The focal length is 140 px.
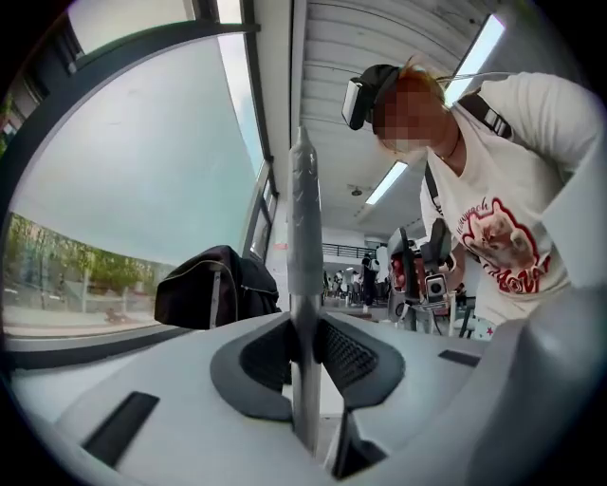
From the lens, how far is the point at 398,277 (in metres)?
0.200

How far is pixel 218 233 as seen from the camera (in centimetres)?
108.5

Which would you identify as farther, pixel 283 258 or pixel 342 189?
pixel 342 189

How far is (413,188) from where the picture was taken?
2573 millimetres

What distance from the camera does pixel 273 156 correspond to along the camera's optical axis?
199.0 cm

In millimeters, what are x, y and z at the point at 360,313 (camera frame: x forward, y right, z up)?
(3279, 1440, -1793)

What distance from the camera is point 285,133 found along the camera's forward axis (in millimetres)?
1609

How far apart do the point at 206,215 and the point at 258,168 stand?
1.253 meters

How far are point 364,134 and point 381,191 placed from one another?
3.465ft

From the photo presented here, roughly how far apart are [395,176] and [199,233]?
8.626ft

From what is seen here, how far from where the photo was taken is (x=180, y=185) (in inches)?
23.83

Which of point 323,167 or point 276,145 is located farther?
point 323,167

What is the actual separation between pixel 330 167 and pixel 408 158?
4.454ft

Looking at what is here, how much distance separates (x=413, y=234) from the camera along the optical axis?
4.301 meters

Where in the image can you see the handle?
[304, 237]

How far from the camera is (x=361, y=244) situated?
196.56 inches

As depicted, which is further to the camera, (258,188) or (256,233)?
(256,233)

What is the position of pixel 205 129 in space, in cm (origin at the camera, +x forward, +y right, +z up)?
(65.1, -61.3, 70.7)
